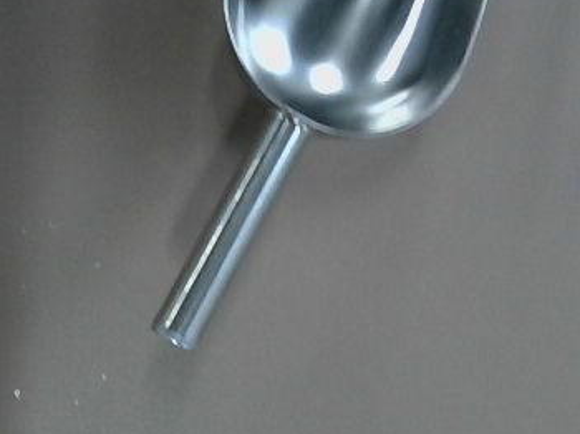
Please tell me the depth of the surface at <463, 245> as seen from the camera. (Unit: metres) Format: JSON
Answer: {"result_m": 0.360}
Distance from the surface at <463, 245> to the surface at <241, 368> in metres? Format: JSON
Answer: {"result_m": 0.118}
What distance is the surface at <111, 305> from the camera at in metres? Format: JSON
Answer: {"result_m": 0.336}
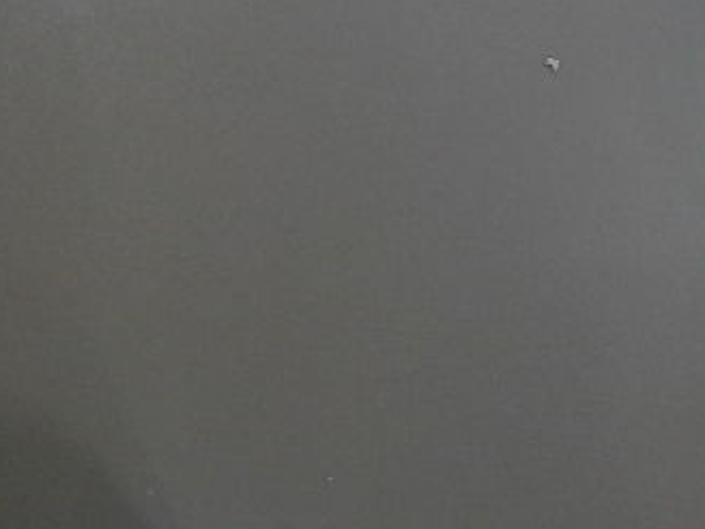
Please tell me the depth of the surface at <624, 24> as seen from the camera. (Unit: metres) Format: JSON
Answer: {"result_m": 0.420}
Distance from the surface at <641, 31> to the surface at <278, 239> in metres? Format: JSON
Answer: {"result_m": 0.203}
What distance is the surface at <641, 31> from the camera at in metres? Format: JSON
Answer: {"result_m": 0.425}
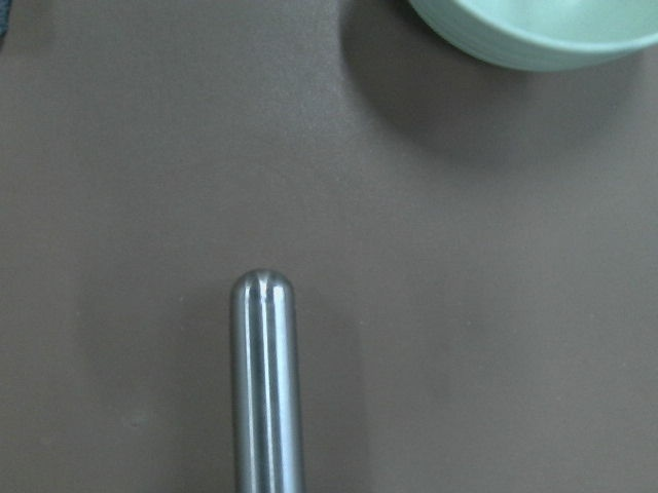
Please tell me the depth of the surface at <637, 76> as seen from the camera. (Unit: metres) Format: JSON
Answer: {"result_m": 0.217}
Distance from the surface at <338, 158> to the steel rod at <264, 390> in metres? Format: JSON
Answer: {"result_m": 0.099}
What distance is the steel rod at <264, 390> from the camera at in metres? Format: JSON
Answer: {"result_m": 0.170}
